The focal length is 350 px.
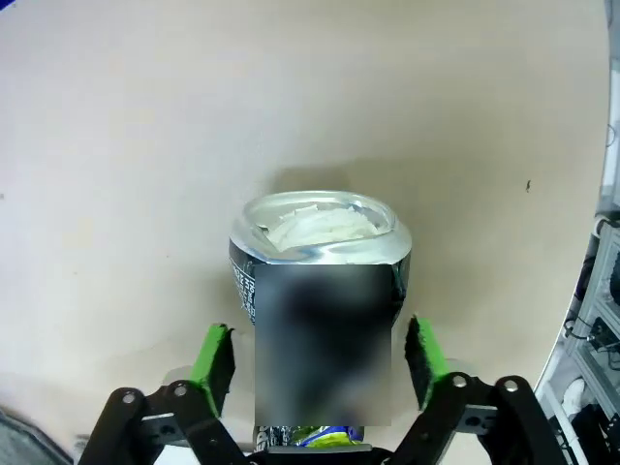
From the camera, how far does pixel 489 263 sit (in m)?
0.144

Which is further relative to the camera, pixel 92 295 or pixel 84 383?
pixel 84 383

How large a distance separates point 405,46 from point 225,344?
129 mm

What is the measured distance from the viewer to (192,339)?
0.563 ft

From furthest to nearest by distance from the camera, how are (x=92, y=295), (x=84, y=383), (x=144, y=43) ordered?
(x=84, y=383)
(x=92, y=295)
(x=144, y=43)

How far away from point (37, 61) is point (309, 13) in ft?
0.412

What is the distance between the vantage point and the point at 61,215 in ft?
0.473

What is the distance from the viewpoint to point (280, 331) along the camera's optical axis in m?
0.100

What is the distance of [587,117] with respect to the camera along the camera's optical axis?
0.367 feet

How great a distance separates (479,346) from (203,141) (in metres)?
0.165

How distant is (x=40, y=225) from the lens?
147 mm

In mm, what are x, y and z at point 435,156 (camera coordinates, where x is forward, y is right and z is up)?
(126, 48, 31)

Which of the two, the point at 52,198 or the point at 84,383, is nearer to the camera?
the point at 52,198

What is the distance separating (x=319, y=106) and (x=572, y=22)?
0.379 ft

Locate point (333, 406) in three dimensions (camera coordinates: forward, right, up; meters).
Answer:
(0.106, 0.008, -0.055)

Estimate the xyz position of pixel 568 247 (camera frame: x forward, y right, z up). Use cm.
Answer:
(13.8, 12.5, -0.4)

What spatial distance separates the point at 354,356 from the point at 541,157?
11.0 centimetres

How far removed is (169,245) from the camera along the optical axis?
14.8 cm

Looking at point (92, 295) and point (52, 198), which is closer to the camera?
point (52, 198)

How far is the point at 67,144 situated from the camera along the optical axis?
0.129m

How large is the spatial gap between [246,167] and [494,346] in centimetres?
15.4

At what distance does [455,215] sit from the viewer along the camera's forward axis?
0.136 metres

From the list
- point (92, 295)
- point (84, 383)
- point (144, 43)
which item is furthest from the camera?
point (84, 383)
